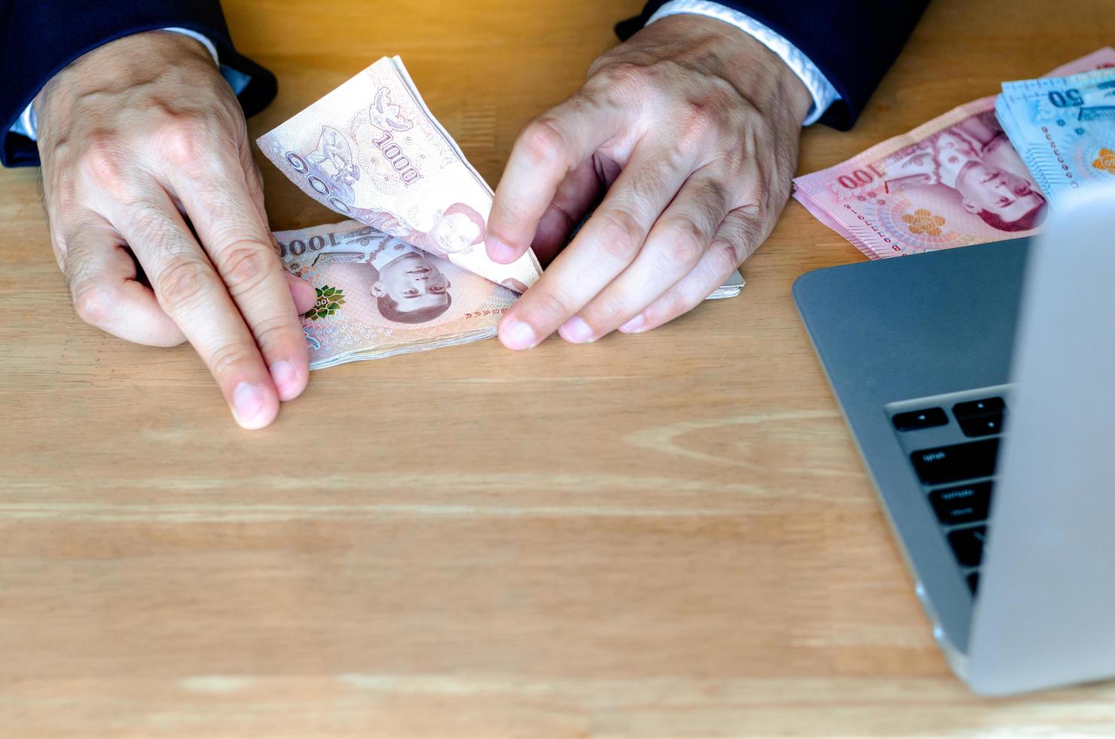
Q1. how long the laptop key located at (956, 461) in real life
(in centimeters) Leave out the unit.
A1. 2.7

Q2. So which is further, the laptop key located at (956, 461) or the white shirt cuff located at (32, 120)?
A2. white shirt cuff

Q3. How far are the laptop keyboard located at (956, 467) and the laptop key located at (956, 461) from each other (centimeters)? Leave out the unit.
A3. 0.2

Q4. What's the distance from my viewpoint to the laptop keyboard (centimeters)? Leave out the unit.
A4. 44.9

